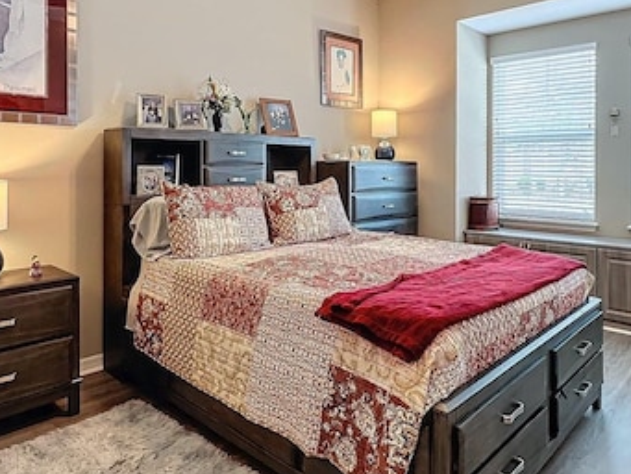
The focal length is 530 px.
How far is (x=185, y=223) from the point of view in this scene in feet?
9.47

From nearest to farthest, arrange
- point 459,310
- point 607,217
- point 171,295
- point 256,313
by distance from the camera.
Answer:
1. point 459,310
2. point 256,313
3. point 171,295
4. point 607,217

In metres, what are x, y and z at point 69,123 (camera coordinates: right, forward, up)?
(-1.44, 3.11, 0.68)

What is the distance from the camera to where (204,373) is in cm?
247

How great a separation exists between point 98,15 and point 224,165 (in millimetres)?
1217

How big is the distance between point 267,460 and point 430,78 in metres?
3.72

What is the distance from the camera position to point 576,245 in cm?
419

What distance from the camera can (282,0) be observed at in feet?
13.8

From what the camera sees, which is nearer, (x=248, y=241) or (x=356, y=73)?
(x=248, y=241)

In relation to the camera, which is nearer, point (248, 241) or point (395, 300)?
point (395, 300)

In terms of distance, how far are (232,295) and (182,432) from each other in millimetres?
732

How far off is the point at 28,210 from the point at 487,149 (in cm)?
403

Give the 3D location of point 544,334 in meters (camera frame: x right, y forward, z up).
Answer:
(0.96, 2.24, -0.39)

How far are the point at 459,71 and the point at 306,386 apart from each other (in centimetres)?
364

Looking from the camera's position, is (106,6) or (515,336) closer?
(515,336)

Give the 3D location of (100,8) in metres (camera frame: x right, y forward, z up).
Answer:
(-1.33, 3.17, 1.43)

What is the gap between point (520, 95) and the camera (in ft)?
16.0

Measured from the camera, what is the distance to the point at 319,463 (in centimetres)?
203

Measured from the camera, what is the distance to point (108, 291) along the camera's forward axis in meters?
3.35

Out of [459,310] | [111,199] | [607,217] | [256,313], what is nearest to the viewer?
[459,310]

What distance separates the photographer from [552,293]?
232 cm

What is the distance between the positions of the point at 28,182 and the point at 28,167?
0.08 metres

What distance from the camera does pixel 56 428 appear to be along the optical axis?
2694 mm
